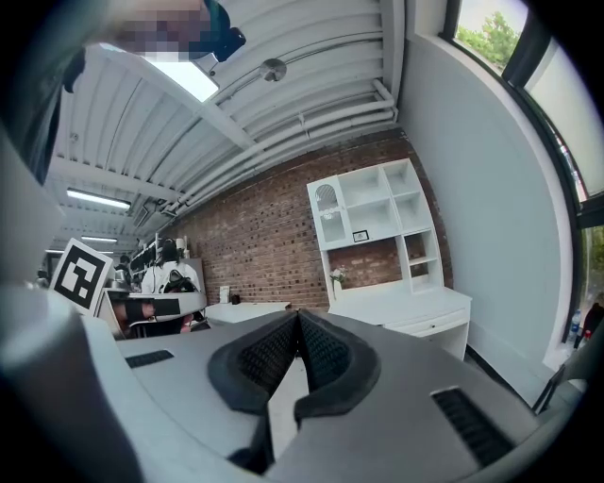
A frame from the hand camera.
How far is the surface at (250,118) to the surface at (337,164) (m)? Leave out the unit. 1.20
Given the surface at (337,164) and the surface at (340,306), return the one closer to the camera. surface at (340,306)
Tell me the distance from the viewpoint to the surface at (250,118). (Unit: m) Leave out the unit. 1.36
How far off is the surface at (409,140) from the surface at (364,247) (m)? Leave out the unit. 1.45
